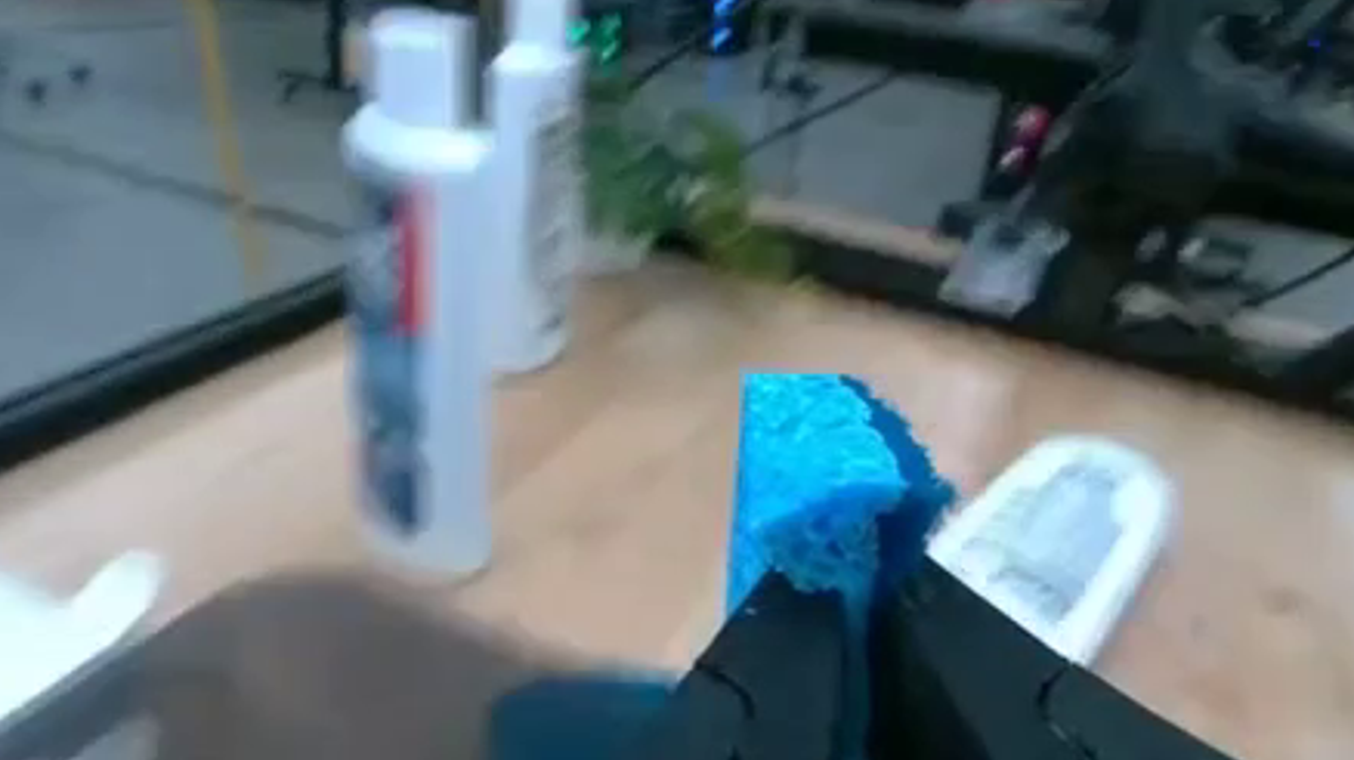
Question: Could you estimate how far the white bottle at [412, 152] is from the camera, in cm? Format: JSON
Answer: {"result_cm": 28.8}

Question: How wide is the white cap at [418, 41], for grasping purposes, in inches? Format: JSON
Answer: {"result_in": 1.1}

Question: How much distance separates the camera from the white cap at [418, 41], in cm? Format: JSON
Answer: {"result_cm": 28.4}

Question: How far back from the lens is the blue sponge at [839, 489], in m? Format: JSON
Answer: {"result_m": 0.093}

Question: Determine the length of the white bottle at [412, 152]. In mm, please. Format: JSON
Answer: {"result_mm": 183}

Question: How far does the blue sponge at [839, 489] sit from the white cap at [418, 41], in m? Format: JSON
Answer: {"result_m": 0.243}

